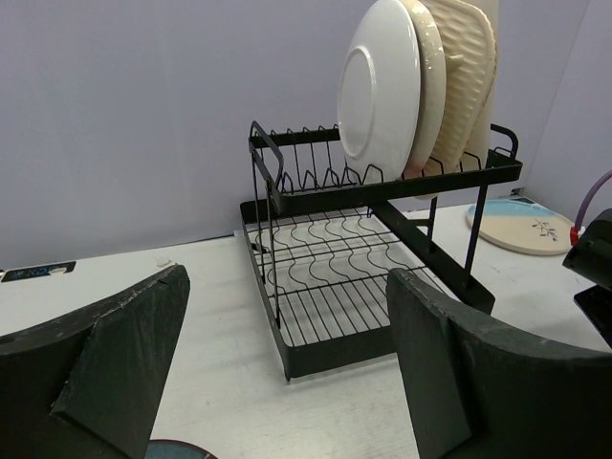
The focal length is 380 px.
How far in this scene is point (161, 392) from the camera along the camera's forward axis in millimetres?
123

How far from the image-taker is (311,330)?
52.3 centimetres

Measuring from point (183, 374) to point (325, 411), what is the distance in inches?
7.16

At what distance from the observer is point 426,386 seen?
100mm

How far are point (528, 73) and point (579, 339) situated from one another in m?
0.564

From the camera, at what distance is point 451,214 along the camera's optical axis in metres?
0.817

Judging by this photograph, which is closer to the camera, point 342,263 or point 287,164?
point 342,263

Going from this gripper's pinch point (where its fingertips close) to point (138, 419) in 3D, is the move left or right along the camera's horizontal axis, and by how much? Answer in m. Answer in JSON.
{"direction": "left", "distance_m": 0.040}

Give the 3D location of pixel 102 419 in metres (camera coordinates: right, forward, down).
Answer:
(-0.046, 0.087, 0.044)

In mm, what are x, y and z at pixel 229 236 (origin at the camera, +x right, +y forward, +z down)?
(-145, 780, 7)

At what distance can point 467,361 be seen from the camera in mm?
76

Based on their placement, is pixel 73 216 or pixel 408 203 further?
pixel 408 203

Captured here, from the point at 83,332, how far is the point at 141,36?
2.012 feet

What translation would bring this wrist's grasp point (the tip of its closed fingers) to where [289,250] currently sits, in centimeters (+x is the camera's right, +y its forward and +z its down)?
(-1.2, 53.6, 1.4)

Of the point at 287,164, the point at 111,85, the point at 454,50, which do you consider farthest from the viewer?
the point at 287,164

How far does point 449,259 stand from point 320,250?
225mm

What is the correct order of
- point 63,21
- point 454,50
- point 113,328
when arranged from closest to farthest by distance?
point 113,328 → point 454,50 → point 63,21

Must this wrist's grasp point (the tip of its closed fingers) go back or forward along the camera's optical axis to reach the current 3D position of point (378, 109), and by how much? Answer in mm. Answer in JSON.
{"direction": "forward", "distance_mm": 203}

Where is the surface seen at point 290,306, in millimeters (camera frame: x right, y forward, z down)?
(-13, 557, 109)

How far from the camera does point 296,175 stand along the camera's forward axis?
0.764 m

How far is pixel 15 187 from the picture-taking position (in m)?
0.614

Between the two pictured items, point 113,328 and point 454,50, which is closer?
point 113,328

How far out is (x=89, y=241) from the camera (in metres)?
0.697

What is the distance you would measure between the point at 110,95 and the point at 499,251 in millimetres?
726

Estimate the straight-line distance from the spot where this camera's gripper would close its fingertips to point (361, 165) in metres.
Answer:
0.274

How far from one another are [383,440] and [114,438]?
0.371 meters

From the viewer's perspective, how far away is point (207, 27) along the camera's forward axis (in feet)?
1.926
